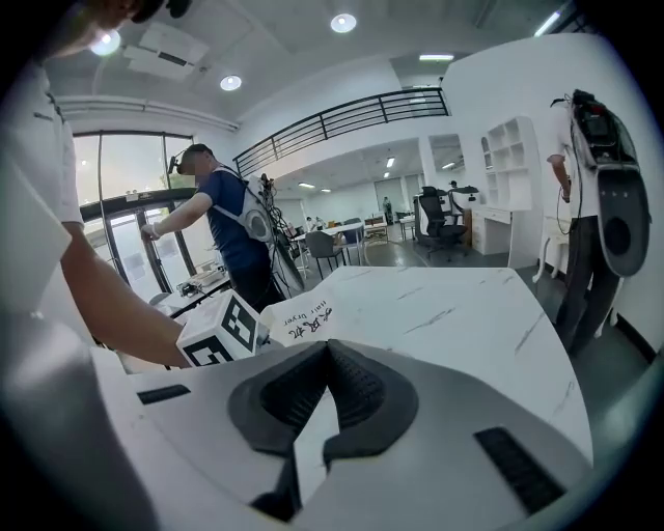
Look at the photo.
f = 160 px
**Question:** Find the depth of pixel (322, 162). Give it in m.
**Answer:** 3.70

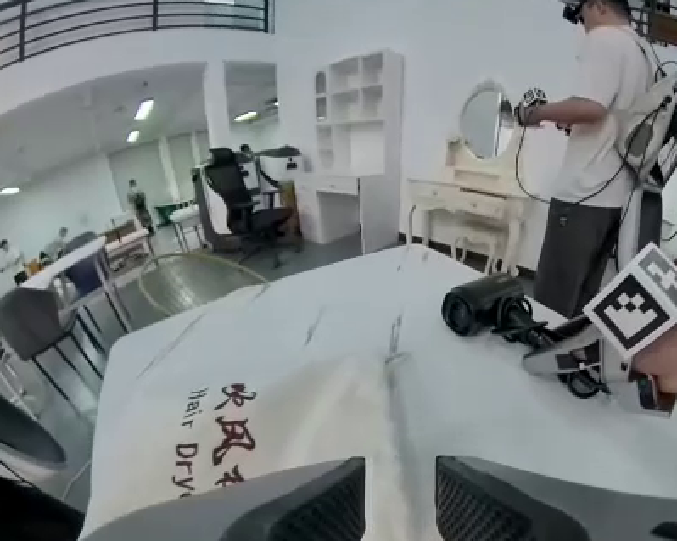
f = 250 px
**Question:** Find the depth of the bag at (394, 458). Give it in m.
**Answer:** 0.15

